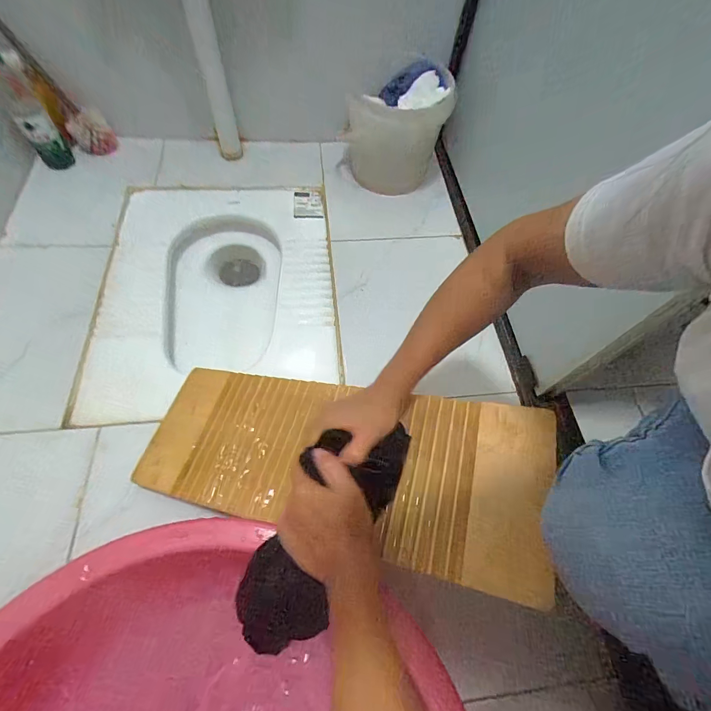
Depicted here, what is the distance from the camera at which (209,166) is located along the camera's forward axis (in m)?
1.163

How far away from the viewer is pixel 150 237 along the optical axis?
32.16 inches

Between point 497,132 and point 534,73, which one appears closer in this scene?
point 534,73

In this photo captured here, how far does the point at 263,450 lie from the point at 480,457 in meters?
0.284

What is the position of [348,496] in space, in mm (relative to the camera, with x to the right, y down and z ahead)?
(-7, 128, 328)

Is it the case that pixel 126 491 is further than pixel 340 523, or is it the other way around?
pixel 126 491

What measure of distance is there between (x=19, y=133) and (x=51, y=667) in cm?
102.2

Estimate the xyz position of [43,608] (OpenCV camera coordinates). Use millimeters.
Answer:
(-308, 250, 357)

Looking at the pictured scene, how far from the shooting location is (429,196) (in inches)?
36.66

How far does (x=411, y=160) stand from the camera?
37.59 inches

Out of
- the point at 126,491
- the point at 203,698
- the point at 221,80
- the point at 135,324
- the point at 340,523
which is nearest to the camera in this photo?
the point at 340,523

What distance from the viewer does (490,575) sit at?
35.1cm

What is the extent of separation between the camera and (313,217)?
0.868m

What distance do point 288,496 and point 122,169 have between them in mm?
1065

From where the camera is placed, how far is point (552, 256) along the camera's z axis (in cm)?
34.7

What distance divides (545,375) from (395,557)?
41.7 cm

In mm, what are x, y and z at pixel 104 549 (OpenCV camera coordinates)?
(-260, 200, 374)

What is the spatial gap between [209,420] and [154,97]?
1.028m

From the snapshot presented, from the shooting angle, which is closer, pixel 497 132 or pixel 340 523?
pixel 340 523

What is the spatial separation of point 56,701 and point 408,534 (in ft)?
1.281

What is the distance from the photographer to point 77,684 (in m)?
0.374

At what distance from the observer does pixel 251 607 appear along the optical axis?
361 mm

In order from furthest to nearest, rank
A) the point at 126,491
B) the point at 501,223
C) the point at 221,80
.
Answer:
the point at 501,223 → the point at 221,80 → the point at 126,491
